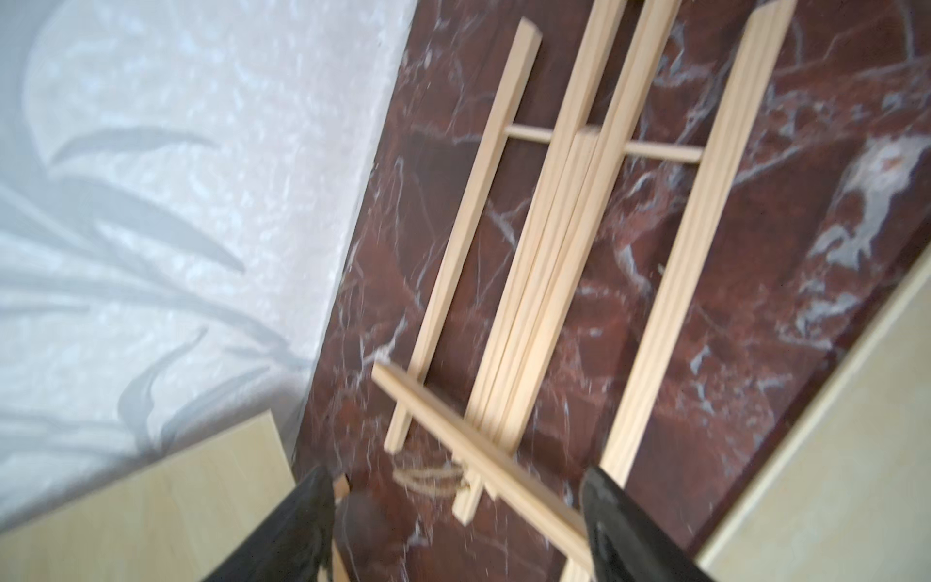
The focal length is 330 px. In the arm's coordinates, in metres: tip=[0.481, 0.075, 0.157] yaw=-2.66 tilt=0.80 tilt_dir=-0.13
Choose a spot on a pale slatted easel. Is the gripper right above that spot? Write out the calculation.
Pale slatted easel: pixel (586, 152)
Spot straight below the gripper: (605, 373)
Error right in the image: about -0.009 m
Error up in the image: about 0.125 m
Image right, in the arm's axes = (cos(yaw), sin(yaw)) = (cos(-2.66), sin(-2.66)) = (-0.886, -0.463)
Image up, in the arm's axes = (-sin(yaw), cos(yaw)) = (0.463, -0.886)
Move = error right * image right + error up * image up = -0.009 * (-0.886, -0.463) + 0.125 * (0.463, -0.886) = (0.066, -0.107) m
Target = tip + move = (0.481, 0.075) + (0.066, -0.107) = (0.547, -0.032) m
Length of the move = sqrt(0.066^2 + (-0.107)^2) = 0.126 m
Lined up (within 0.02 m)? 0.126 >= 0.02, so no
